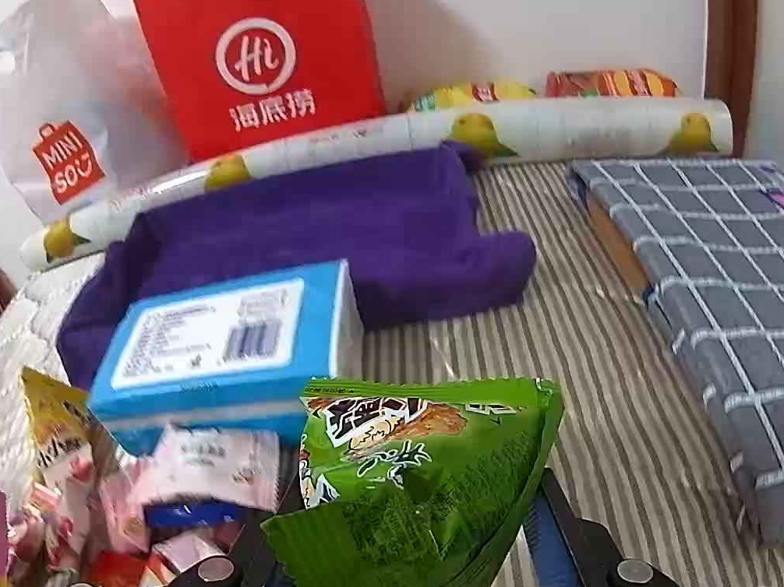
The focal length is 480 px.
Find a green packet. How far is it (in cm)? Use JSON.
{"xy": [418, 481], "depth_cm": 8.4}
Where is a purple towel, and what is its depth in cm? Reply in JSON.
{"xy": [397, 214], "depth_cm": 40.7}
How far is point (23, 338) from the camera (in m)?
0.39
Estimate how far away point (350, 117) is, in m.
0.46
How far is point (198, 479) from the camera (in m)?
0.20
